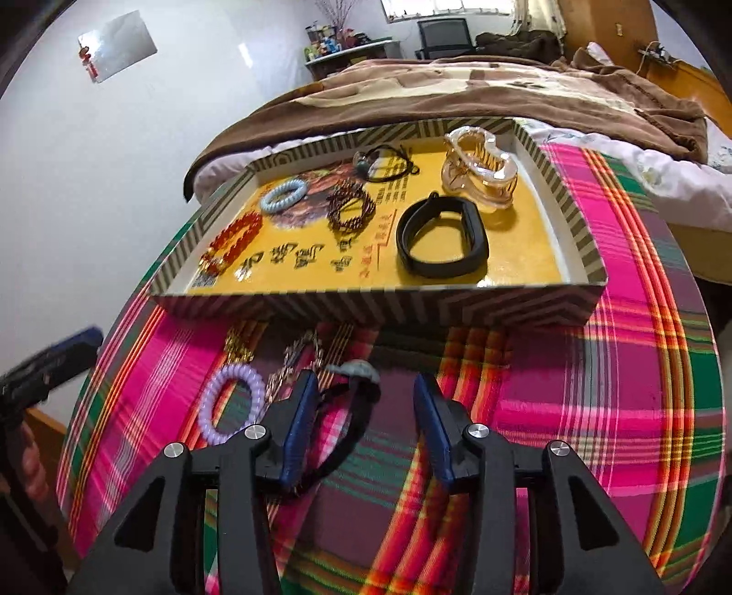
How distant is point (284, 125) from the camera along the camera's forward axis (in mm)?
627

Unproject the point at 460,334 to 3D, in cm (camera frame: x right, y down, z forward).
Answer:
(4.9, 1.4, 13.6)

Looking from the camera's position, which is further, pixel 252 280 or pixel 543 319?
pixel 252 280

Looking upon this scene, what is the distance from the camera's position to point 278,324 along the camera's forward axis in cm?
17.5

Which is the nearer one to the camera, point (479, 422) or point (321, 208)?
point (479, 422)

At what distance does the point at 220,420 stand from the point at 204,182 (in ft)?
2.45

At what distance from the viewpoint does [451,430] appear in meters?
0.08

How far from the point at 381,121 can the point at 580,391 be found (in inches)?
23.13

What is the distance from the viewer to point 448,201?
174 mm

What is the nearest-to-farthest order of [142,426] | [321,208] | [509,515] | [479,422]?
[509,515], [479,422], [142,426], [321,208]

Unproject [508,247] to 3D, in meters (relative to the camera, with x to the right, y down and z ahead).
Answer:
(0.091, -0.037, 0.158)

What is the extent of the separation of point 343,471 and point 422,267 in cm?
11.1

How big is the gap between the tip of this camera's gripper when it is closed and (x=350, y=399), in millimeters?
11

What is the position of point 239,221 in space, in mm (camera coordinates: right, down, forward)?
(-130, -90, 267)

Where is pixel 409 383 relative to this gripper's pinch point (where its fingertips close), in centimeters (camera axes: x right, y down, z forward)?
(2.0, 0.0, 0.0)

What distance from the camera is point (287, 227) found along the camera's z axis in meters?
0.24

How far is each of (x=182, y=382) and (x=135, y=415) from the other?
6.7 cm

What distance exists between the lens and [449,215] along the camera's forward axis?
0.19 meters

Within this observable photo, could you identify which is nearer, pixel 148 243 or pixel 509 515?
pixel 509 515

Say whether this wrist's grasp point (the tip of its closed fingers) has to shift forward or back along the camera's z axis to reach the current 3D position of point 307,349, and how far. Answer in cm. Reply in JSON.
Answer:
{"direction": "forward", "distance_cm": 2.7}

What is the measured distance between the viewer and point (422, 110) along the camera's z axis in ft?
1.65

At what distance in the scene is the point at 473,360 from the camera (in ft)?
0.41

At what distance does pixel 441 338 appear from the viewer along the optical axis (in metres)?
0.14

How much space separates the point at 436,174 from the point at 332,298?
0.551 feet

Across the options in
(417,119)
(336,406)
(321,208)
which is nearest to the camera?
(336,406)

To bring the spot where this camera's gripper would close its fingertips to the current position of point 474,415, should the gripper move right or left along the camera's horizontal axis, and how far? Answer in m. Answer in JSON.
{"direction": "right", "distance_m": 0.047}

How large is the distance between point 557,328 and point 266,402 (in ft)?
0.52
